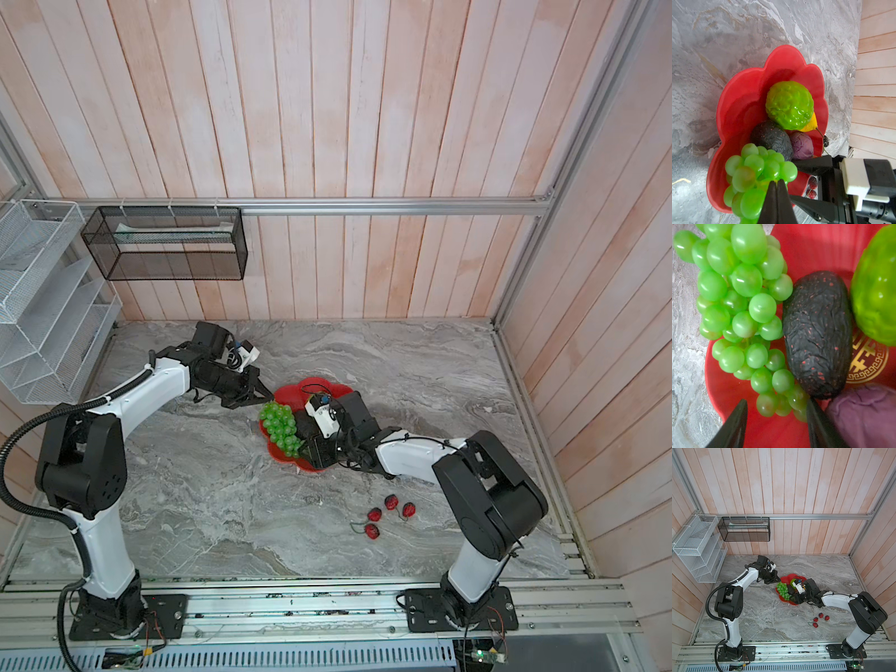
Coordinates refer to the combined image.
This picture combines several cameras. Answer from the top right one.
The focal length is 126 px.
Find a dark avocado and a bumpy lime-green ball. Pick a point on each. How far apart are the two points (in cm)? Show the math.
Dark avocado: pixel (771, 137), depth ≈ 17.2 cm
Bumpy lime-green ball: pixel (789, 104), depth ≈ 16.5 cm
Offset across the image ≈ 4.8 cm
Depth offset = 17.2 - 16.5 = 0.7 cm
Total distance = sqrt(offset across the image^2 + depth offset^2) = sqrt(4.8^2 + 0.7^2) = 4.9 cm
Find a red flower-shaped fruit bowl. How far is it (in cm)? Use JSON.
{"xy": [785, 52], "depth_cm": 16.2}
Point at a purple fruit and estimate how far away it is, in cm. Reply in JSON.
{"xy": [801, 145], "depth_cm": 22.1}
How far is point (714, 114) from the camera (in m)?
0.162
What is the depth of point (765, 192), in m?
0.106
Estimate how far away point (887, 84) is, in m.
0.548
